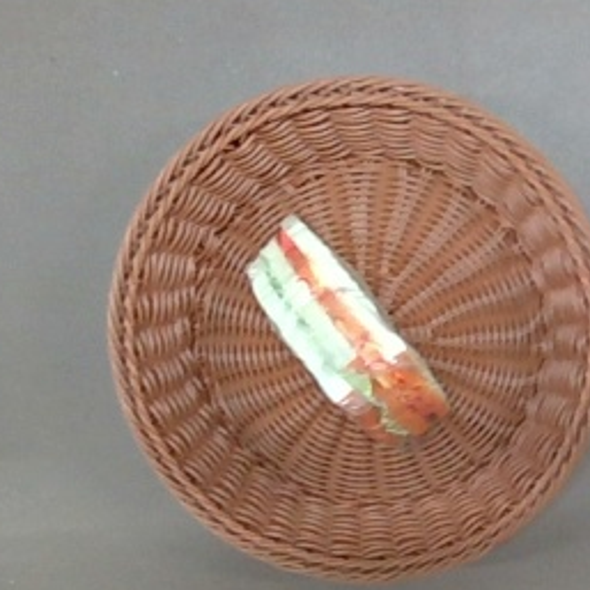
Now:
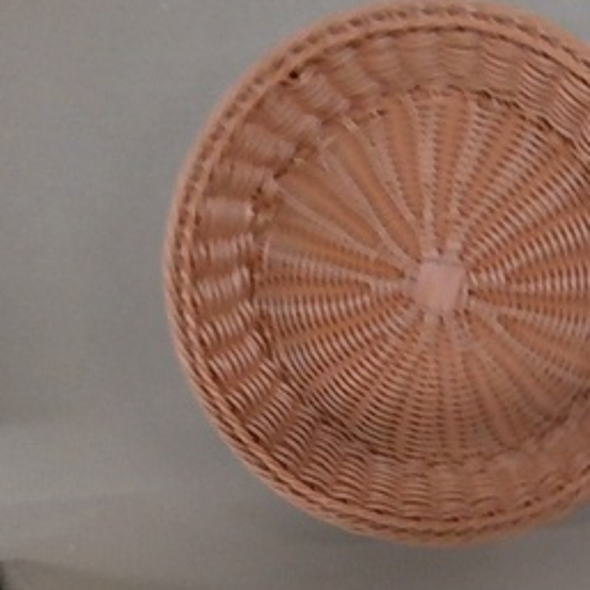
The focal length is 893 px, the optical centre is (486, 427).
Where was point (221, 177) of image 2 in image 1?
[165, 234]
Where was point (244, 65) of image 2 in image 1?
[189, 129]
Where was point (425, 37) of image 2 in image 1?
[358, 112]
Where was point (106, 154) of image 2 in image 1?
[55, 209]
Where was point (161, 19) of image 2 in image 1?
[112, 85]
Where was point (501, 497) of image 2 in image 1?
[426, 537]
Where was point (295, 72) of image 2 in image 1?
[237, 141]
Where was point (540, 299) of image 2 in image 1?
[465, 352]
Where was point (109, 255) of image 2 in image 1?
[55, 303]
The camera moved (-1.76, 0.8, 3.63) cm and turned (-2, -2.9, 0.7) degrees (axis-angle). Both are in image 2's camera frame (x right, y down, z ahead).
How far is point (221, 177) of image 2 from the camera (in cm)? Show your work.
Same point in image 1: (165, 234)
Lens distortion: small
Without the rotation = (165, 234) rotated by (2, 2.9, -0.7) degrees = (210, 208)
Shift in y = 208 - 177 = 31 px
Pixels from centre = 208 - 427 = -219 px
Depth = (focal length * move down - pixels from centre * move ahead) / shift = (893 * 0.8 - (-219) * 3.63) / 31 = (714.4 - (-794.97)) / 31 = 1509.37 / 31 = 48.7 cm
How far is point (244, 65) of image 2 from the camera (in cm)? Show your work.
Same point in image 1: (189, 129)
Lens distortion: small
Without the rotation = (189, 129) rotated by (2, 2.9, -0.7) degrees = (231, 102)
Shift in y = 102 - 65 = 37 px
Pixels from centre = 102 - 427 = -325 px
Depth = (focal length * move down - pixels from centre * move ahead) / shift = (893 * 0.8 - (-325) * 3.63) / 37 = (714.4 - (-1179.75)) / 37 = 1894.15 / 37 = 51.2 cm
